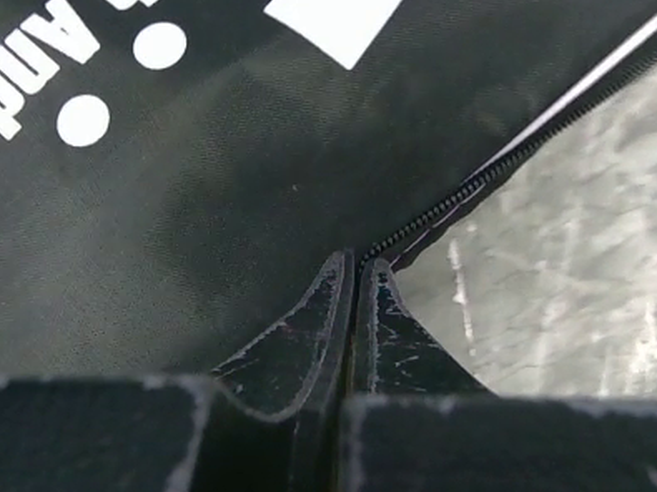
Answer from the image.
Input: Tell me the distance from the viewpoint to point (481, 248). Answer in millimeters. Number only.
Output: 228
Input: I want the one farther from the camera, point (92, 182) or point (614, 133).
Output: point (614, 133)
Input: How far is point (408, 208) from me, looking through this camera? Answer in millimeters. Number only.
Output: 172
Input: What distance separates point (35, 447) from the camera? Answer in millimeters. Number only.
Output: 34
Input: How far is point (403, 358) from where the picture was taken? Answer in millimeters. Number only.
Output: 89
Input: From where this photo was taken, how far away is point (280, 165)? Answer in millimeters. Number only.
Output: 168
